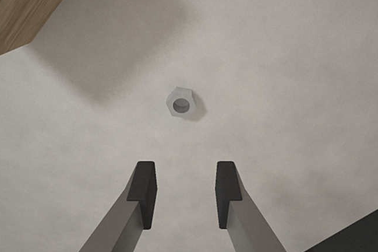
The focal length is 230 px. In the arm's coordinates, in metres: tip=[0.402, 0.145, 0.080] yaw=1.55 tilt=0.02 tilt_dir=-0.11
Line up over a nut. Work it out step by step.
Nut: pixel (178, 109)
Where the gripper would land: (189, 83)
Gap right in the image ≈ -0.010 m
Gap up in the image ≈ -0.024 m
Image right, in the arm's axes = (cos(yaw), sin(yaw)) = (cos(1.55), sin(1.55)) = (0.021, 1.000)
Image up, in the arm's axes = (-sin(yaw), cos(yaw)) = (-1.000, 0.021)
Move = gap right × image right + gap up × image up = -0.010 × (0.021, 1.000) + (-0.024) × (-1.000, 0.021) = (0.024, -0.011) m
Target = tip + move = (0.402, 0.145) + (0.024, -0.011) = (0.426, 0.134) m
Distance to move = √(0.024² + (-0.011)²) = 0.026 m
Lined up before the move (within 0.02 m)? 0.026 ≥ 0.02, so no
